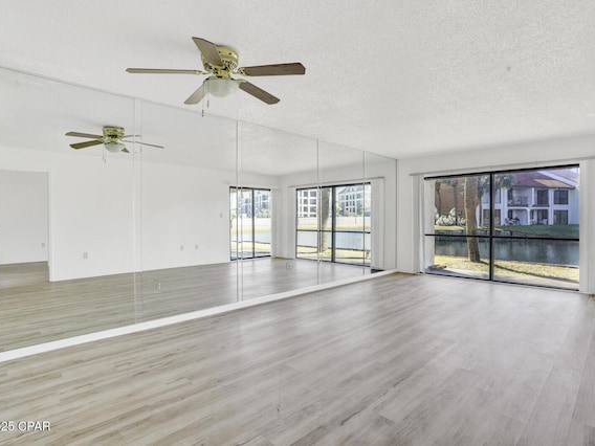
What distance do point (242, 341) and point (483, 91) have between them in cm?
354

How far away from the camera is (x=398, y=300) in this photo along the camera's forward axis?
4654 millimetres

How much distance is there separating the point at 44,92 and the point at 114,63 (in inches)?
42.5

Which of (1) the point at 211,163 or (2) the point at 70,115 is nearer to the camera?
(2) the point at 70,115

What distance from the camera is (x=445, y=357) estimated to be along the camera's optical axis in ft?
8.89

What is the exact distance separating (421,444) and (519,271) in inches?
223

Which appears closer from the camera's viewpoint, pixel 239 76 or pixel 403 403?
pixel 403 403

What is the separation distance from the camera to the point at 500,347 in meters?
2.91

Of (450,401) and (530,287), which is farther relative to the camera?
(530,287)

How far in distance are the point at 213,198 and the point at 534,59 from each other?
397 cm

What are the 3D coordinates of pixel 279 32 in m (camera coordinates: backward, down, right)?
(-2.35, -1.38, -0.13)

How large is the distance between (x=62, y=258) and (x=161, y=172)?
1510mm

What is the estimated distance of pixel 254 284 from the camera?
4.80 metres

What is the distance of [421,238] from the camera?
6742 millimetres

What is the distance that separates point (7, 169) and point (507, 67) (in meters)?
4.82

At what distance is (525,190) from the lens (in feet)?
19.3

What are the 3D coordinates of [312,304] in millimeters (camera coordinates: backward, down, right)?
(-4580, 1159, 223)

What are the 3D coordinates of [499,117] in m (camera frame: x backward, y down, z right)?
(-4.07, -1.37, 2.62)

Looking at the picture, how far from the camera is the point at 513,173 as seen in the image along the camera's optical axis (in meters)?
5.70

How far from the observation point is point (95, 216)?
369cm

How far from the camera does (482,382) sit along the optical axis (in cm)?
228

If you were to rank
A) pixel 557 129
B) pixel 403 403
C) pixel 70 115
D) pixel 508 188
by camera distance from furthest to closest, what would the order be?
pixel 508 188 > pixel 557 129 > pixel 70 115 > pixel 403 403

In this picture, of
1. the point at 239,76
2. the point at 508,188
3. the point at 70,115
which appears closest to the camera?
the point at 239,76
